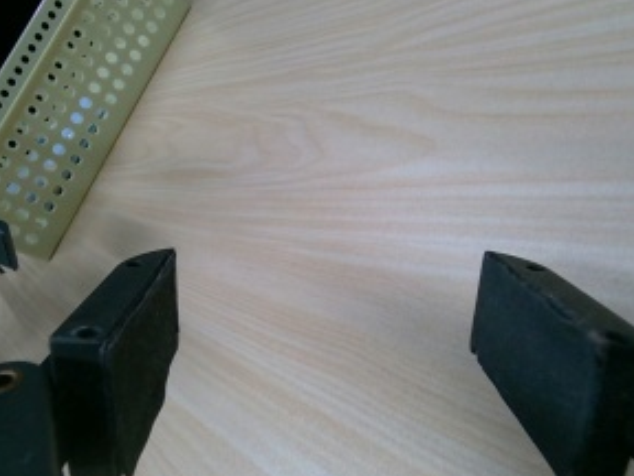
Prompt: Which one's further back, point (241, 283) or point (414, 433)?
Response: point (241, 283)

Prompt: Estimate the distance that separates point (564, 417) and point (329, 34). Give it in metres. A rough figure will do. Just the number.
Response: 0.23

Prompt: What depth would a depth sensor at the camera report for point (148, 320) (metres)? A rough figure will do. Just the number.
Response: 0.08

